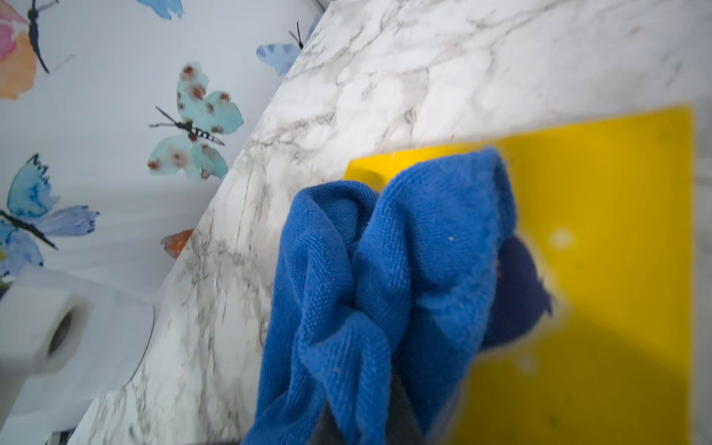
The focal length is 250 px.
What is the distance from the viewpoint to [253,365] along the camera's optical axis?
0.574 feet

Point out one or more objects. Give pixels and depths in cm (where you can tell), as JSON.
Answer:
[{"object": "blue cloth", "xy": [386, 269]}, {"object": "paper roll", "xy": [42, 320]}, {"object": "yellow cover", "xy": [620, 238], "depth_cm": 7.2}]

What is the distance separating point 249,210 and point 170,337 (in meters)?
0.149

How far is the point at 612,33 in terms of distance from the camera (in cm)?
11.4

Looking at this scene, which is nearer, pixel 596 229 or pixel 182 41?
pixel 596 229

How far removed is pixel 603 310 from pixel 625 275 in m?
0.011

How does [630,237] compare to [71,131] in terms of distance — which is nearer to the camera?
[630,237]

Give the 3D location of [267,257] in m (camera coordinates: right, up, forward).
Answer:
(-0.074, -0.027, 0.213)

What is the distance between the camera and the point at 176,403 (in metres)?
0.215

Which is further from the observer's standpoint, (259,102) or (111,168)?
(259,102)

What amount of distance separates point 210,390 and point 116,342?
0.162 m

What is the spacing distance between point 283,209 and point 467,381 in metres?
0.183

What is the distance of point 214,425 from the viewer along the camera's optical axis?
0.580ft

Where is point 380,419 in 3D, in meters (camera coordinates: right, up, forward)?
(0.006, -0.045, 0.062)

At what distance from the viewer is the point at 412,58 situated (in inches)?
7.66

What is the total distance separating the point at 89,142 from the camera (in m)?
0.308

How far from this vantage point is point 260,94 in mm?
401

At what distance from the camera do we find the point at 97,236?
340 millimetres
